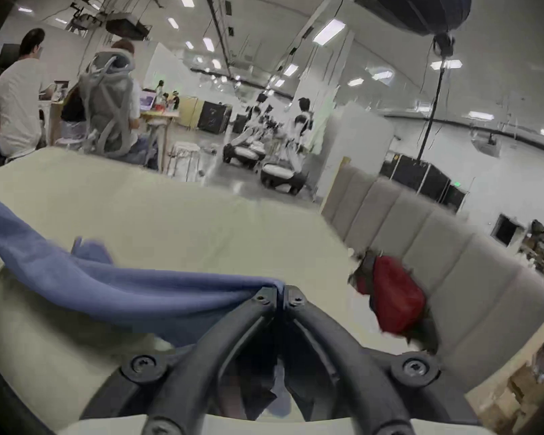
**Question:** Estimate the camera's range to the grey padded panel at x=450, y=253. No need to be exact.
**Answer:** 36 centimeters

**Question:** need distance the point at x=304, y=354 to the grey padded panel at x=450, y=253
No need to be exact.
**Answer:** 54 centimeters

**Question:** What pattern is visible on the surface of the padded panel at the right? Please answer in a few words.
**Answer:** Parallel seams forming wide strips

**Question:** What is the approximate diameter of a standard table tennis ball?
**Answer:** A standard table tennis ball is approximately 40 millimetres in diameter.

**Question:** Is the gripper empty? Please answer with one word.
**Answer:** No

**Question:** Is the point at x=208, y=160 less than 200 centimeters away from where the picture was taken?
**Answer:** no

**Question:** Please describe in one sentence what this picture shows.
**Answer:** A dark robotic gripper holds a piece of blue fabric above a pale, bed-like surface in a large, brightly lit indoor workspace, with people seated in the background.

